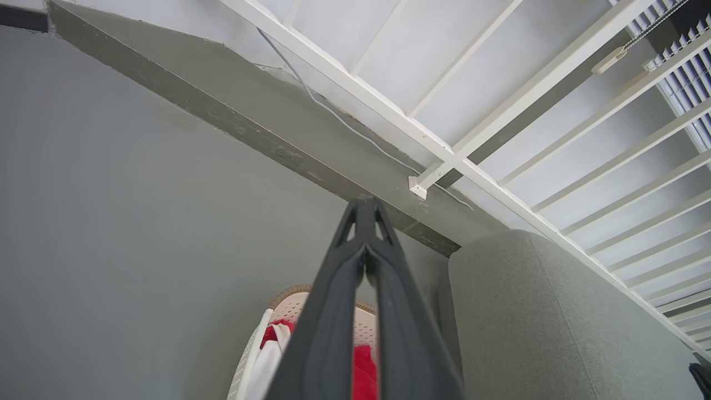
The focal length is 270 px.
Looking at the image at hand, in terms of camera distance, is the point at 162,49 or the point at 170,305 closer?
the point at 170,305

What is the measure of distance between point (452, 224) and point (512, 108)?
0.406 meters

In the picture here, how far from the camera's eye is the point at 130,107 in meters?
0.554

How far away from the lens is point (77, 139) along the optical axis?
45.7 centimetres

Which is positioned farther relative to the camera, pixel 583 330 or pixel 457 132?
pixel 457 132

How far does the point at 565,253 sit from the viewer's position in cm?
60.1

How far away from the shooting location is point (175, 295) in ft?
1.365

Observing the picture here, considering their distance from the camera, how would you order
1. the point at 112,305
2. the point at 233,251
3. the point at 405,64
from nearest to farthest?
the point at 112,305, the point at 233,251, the point at 405,64

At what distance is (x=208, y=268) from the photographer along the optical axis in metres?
0.468

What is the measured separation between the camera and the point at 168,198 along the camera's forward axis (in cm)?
49.6

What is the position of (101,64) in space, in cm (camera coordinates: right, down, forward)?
(-55.5, -28.1, 56.9)

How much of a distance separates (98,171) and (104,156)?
0.035 m

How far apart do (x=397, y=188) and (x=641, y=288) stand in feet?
3.806

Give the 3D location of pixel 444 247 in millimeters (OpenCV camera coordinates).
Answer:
(291, 180, 878)

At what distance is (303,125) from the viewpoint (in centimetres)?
75.3

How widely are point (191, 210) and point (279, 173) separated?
23.2 centimetres

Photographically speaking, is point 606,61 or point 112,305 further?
point 606,61

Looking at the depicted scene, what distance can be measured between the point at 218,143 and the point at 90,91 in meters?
0.255

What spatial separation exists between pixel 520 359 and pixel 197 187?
673 mm

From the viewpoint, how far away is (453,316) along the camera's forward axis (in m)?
0.620

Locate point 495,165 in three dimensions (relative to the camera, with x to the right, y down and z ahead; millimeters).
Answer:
(545, -101, 1041)

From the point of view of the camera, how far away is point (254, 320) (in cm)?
46.1

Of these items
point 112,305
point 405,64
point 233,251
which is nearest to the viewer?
point 112,305
